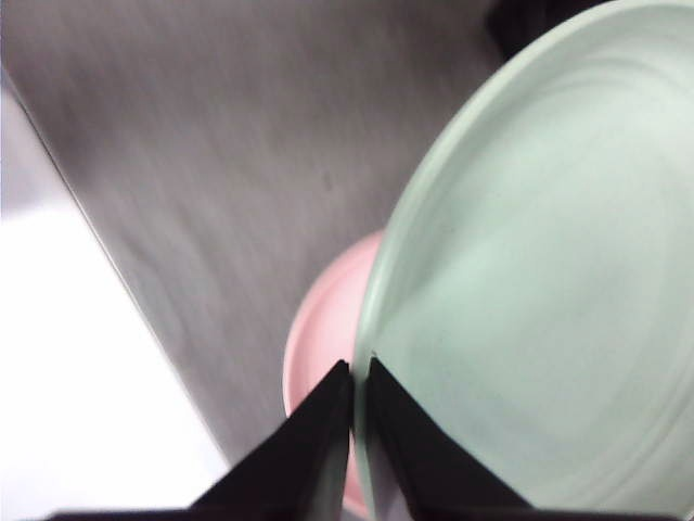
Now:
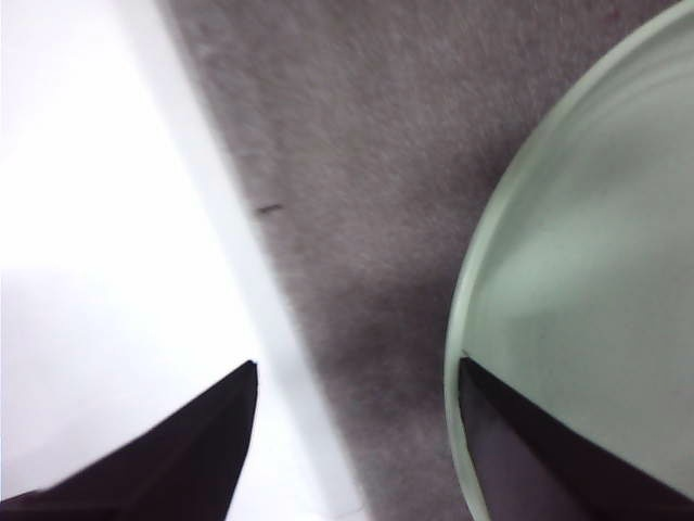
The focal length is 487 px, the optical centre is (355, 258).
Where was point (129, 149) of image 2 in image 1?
[105, 347]
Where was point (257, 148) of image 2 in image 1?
[174, 333]
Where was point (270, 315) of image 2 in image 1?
[193, 423]
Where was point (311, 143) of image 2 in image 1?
[203, 326]
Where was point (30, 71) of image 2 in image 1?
[48, 316]
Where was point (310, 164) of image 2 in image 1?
[204, 336]
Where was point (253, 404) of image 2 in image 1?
on the gripper
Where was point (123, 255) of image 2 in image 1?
[105, 405]
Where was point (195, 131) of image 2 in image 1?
[140, 331]
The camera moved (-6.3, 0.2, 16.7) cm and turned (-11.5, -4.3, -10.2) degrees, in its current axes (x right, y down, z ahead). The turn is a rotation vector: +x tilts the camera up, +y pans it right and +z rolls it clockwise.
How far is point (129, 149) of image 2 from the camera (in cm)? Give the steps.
Match in image 1: (105, 347)
Lens distortion: small
Without the rotation = (105, 347) rotated by (11.5, 4.3, 10.2) degrees = (148, 207)
Shift in y = 207 - 149 = 58 px
Pixels from centre = 207 - 258 = -51 px
Depth = (focal length * move down - pixels from centre * move ahead) / shift = (487 * 0.2 - (-51) * 16.7) / 58 = (97.4 - (-851.7)) / 58 = 949.1 / 58 = 16.4 cm
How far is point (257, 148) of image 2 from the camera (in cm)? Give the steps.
Match in image 1: (174, 333)
Lens distortion: small
Without the rotation = (174, 333) rotated by (11.5, 4.3, 10.2) degrees = (214, 205)
Shift in y = 205 - 148 = 57 px
Pixels from centre = 205 - 258 = -53 px
Depth = (focal length * move down - pixels from centre * move ahead) / shift = (487 * 0.2 - (-53) * 16.7) / 57 = (97.4 - (-885.1)) / 57 = 982.5 / 57 = 17.2 cm
